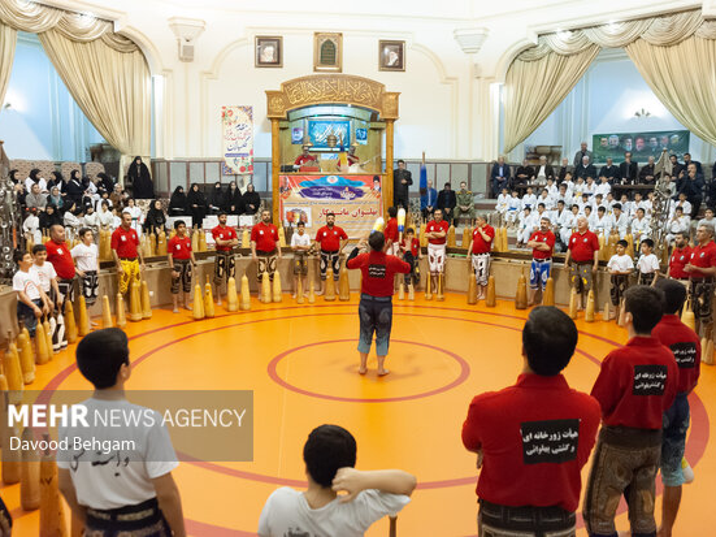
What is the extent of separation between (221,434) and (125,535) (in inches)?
150

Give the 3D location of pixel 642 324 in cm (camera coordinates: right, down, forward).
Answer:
(165, 32, 366)

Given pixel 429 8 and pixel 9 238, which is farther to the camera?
pixel 429 8

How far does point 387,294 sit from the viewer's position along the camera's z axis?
315 inches

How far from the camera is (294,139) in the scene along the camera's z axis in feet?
63.2

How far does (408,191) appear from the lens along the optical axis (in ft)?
64.7

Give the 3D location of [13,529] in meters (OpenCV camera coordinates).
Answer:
(-2.42, 1.84, 4.50)

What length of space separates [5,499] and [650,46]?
1828 cm

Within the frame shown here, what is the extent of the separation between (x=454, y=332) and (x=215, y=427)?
511 cm

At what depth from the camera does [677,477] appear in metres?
4.16

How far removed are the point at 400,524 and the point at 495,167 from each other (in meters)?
16.6

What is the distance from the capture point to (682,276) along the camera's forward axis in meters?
9.81

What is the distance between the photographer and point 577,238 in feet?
38.9

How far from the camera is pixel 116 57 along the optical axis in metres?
18.1

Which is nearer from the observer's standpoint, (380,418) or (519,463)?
(519,463)

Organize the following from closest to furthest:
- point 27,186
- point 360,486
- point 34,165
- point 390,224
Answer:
point 360,486
point 390,224
point 27,186
point 34,165

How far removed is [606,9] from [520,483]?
18230mm

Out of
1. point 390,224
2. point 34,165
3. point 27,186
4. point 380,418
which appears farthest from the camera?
point 34,165

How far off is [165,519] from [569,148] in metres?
22.8

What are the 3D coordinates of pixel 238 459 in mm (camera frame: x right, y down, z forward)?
(-1079, 1725, 5752)

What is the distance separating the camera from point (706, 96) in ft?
55.0

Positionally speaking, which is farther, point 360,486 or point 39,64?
point 39,64

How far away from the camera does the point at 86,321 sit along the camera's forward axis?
32.8 feet
